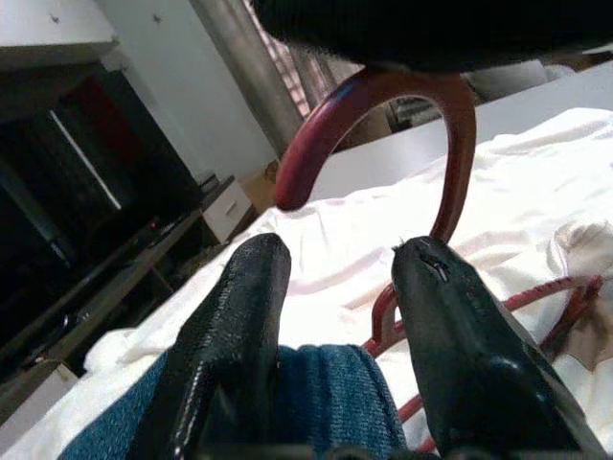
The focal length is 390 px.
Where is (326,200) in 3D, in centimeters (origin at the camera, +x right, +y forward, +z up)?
(3.0, 72.2, 5.6)

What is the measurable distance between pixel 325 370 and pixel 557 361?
0.196 m

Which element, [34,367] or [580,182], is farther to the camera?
[34,367]

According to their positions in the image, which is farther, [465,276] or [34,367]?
[34,367]

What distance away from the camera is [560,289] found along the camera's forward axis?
24.2 centimetres

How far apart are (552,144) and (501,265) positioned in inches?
9.68

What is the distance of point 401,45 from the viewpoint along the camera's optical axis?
7.3 centimetres

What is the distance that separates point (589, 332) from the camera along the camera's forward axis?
0.234 m

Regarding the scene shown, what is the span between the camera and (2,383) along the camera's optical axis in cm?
118.8

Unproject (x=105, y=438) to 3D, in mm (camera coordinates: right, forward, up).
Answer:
(-45, 85, -45)

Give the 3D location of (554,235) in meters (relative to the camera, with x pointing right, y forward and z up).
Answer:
(0.190, 0.300, -0.003)

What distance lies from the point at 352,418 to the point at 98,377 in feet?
1.665

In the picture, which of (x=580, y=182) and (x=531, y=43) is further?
(x=580, y=182)

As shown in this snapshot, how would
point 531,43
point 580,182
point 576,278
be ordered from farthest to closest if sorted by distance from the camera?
1. point 580,182
2. point 576,278
3. point 531,43

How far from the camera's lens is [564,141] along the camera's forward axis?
45.9cm

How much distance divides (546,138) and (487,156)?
0.227 ft

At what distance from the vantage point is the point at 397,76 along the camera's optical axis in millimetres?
85

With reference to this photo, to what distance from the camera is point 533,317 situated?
250 millimetres

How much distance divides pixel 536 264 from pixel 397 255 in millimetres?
237

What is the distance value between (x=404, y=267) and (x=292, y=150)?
0.130ft

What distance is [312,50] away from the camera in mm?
80

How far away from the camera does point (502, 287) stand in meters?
0.290

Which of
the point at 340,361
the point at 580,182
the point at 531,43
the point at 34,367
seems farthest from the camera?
the point at 34,367
